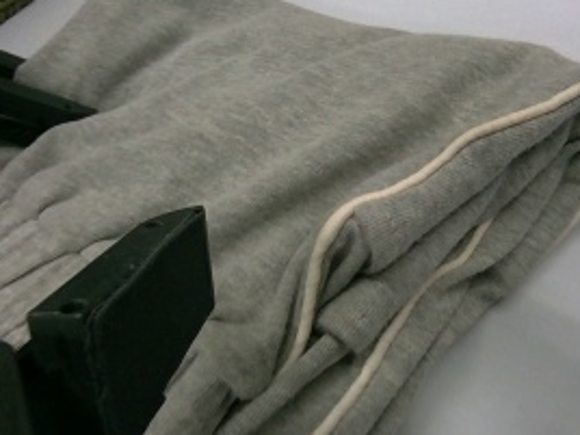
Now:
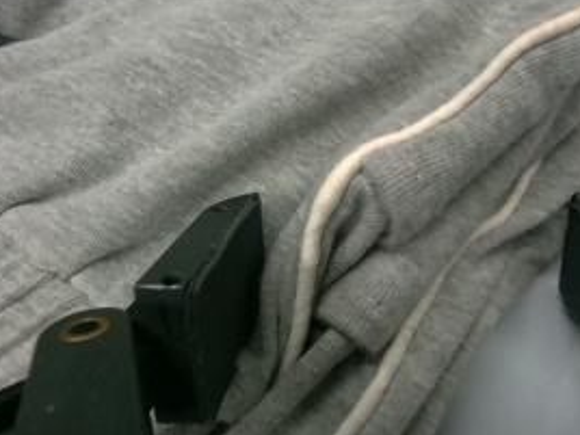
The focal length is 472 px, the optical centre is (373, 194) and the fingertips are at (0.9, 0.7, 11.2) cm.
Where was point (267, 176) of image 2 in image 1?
[284, 222]
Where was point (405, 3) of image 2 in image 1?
[394, 100]
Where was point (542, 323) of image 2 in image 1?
[494, 345]
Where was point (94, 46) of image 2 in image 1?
[155, 119]
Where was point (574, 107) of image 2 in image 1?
[513, 181]
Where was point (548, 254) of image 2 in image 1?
[497, 293]
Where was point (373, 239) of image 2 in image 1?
[358, 266]
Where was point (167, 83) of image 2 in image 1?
[215, 153]
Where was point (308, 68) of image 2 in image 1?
[320, 145]
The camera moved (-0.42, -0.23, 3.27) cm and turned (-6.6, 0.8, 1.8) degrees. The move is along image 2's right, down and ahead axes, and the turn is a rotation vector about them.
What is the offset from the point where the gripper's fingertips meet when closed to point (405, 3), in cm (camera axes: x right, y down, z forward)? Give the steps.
Match in image 1: (394, 100)
Lens distortion: small
Corrected for the turn = (394, 100) rotated by (6.6, -0.8, -1.8) degrees = (384, 41)
Disparity in y = 41 - 3 = 38 px
Pixels from centre = 41 - 194 = -153 px
Depth = (focal length × move down - pixels from centre × move ahead) / disparity = (472 × (-0.23) - (-153) × 3.27) / 38 = (-108.56 - (-500.31)) / 38 = 391.75 / 38 = 10.3 cm
Right of the camera = (x - centre x) × depth / focal length = (405 - 373) × 10.3 / 472 = 0.7 cm
Down from the camera = (y - centre y) × depth / focal length = (3 - 194) × 10.3 / 472 = -4.2 cm
From the fingertips = (right, down, depth) - fingertips = (0.7, -4.2, 10.3) - (0.9, 0.7, 11.2) = (-0.2, -4.9, -0.9) cm
Would closing now pinch that exact spot? no
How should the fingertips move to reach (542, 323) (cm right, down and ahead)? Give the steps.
Match in image 1: (494, 345)
Lens distortion: small
Corrected for the turn = (494, 345) rotated by (6.6, -0.8, -1.8) degrees = (487, 283)
Disparity in x = 487 - 542 = -55 px
Pixels from centre = 487 - 373 = 114 px
Depth = (focal length × move right - pixels from centre × move ahead) / disparity = (472 × (-0.42) - 114 × 3.27) / (-55) = (-198.24 - 372.78) / (-55) = -571.02 / (-55) = 10.4 cm
Right of the camera = (x - centre x) × depth / focal length = (542 - 373) × 10.4 / 472 = 3.7 cm
Down from the camera = (y - centre y) × depth / focal length = (323 - 194) × 10.4 / 472 = 2.8 cm
From the fingertips = (right, down, depth) - fingertips = (3.7, 2.8, 10.4) - (0.9, 0.7, 11.2) = (2.8, 2.1, -0.8) cm
Would closing now pinch that exact spot? no
